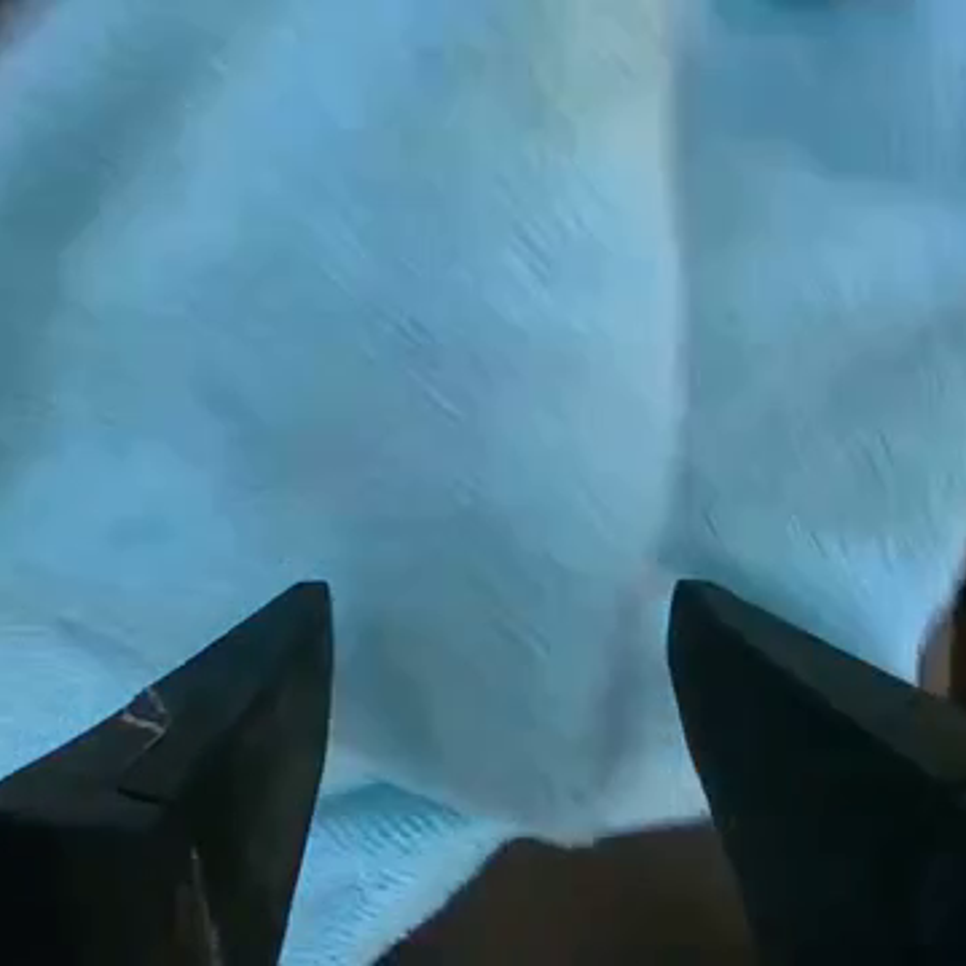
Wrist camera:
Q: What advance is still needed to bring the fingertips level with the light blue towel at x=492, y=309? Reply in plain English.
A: The forward distance from the fingertips along the approach axis to the light blue towel at x=492, y=309 is 33 mm.
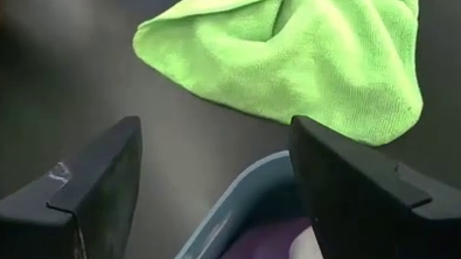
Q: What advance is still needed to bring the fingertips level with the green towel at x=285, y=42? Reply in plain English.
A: The forward distance from the fingertips along the approach axis to the green towel at x=285, y=42 is 201 mm.
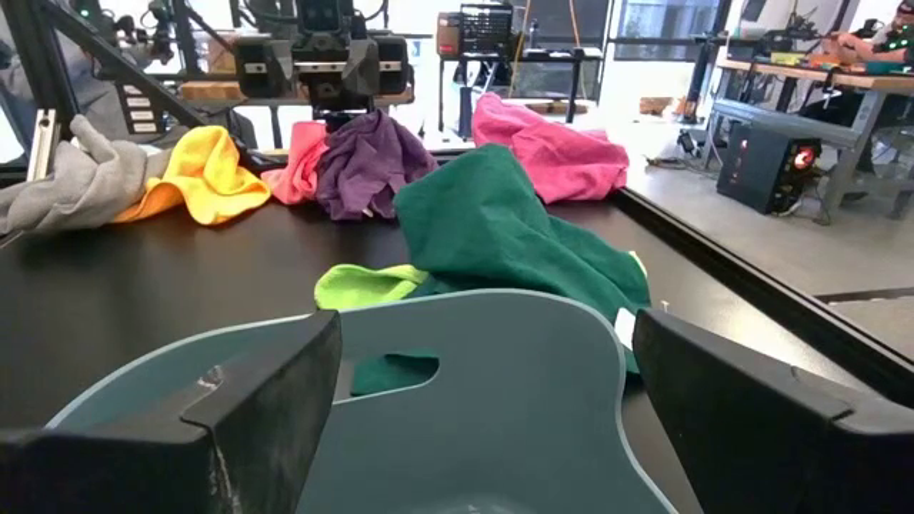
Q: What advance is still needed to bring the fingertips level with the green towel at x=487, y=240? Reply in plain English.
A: The forward distance from the fingertips along the approach axis to the green towel at x=487, y=240 is 226 mm.
